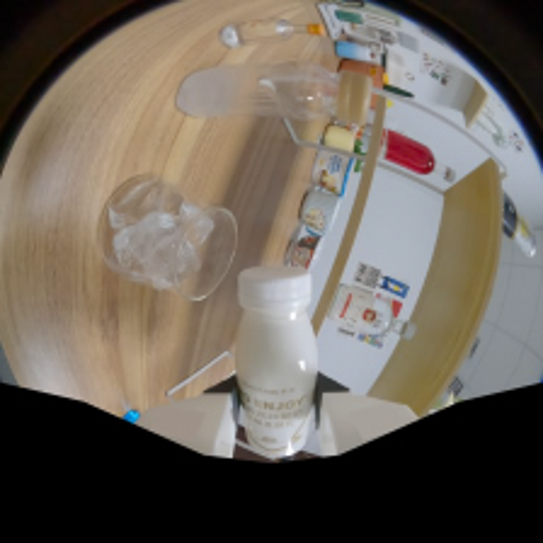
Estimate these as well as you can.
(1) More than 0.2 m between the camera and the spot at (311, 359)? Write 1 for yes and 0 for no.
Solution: 0
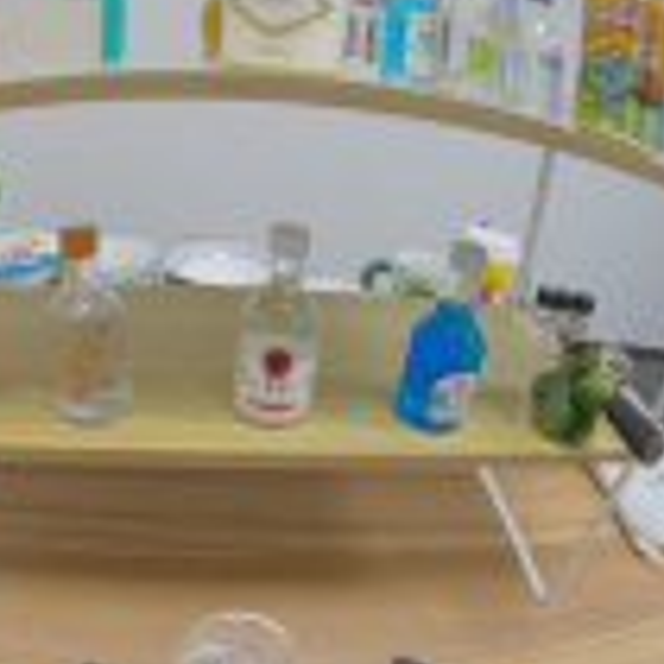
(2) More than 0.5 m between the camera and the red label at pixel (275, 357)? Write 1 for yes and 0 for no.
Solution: 0
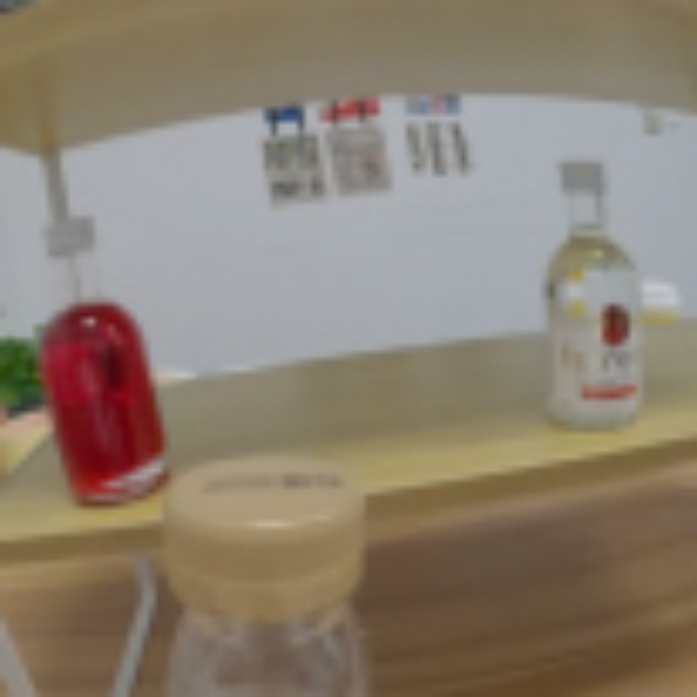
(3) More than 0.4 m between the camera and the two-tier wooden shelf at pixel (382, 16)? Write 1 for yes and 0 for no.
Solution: 0
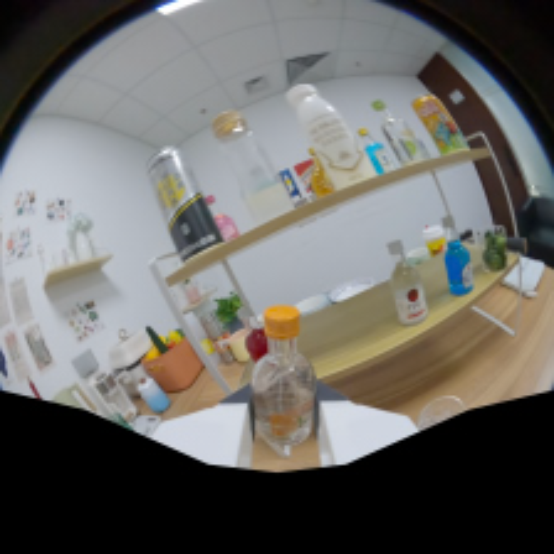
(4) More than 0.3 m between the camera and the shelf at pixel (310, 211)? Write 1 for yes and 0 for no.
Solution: 0
